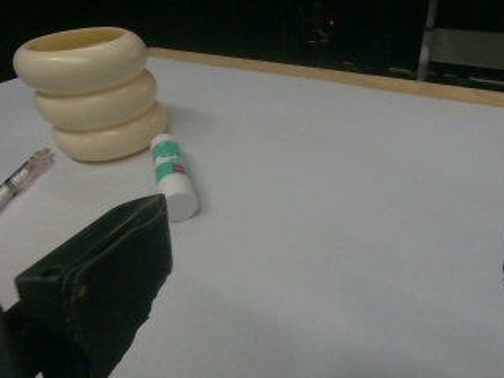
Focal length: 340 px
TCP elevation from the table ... 9.3 centimeters.
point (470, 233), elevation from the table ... 0.0 centimeters.
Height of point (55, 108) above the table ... 5.8 centimeters.
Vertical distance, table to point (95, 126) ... 3.9 centimeters.
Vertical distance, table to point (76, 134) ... 3.3 centimeters.
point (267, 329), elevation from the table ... 0.0 centimeters.
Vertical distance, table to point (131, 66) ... 7.9 centimeters.
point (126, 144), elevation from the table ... 1.7 centimeters.
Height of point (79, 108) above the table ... 5.7 centimeters.
